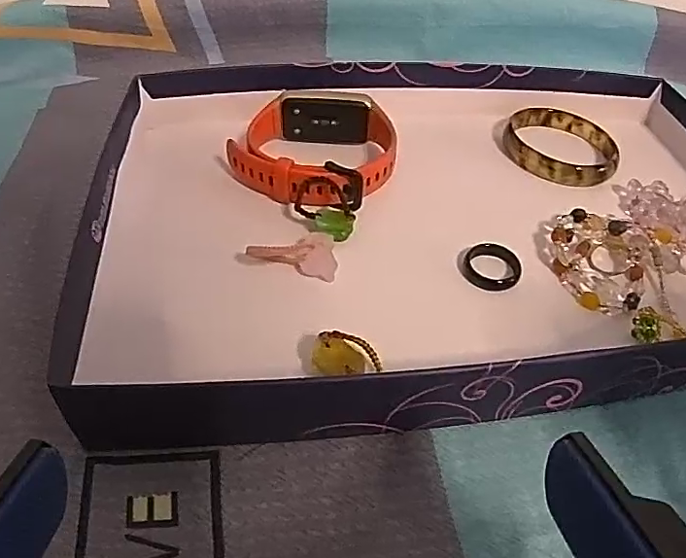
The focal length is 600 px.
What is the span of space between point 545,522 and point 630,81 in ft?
0.859

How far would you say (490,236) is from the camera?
238mm

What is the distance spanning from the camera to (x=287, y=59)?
376 mm

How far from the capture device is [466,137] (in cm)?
29.1

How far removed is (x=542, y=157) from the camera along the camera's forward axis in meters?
0.266

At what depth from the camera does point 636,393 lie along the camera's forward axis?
0.181 metres

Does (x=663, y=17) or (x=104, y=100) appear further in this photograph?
(x=663, y=17)

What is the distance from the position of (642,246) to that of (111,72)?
0.336 meters

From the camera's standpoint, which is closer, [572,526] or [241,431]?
[572,526]

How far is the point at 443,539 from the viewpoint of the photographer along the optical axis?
150 millimetres

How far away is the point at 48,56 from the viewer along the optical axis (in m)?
0.347

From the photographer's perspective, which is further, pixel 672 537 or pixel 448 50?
pixel 448 50

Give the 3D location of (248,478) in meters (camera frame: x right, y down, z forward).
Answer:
(-0.026, 0.056, 0.160)

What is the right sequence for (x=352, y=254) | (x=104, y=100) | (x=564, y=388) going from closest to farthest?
(x=564, y=388) < (x=352, y=254) < (x=104, y=100)

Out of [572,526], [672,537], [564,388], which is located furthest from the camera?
[564,388]

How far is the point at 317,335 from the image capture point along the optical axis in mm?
196

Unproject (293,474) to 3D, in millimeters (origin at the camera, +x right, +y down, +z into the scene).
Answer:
(-13, 55, 162)

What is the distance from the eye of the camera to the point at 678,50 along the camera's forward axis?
39.8 cm

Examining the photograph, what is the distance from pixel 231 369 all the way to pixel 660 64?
0.414 meters

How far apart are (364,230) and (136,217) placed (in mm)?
93

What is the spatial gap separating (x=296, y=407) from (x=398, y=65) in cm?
19.7

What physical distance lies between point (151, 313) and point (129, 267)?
2.6 cm

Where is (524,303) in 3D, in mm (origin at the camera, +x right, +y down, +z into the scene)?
(67, 9, 212)
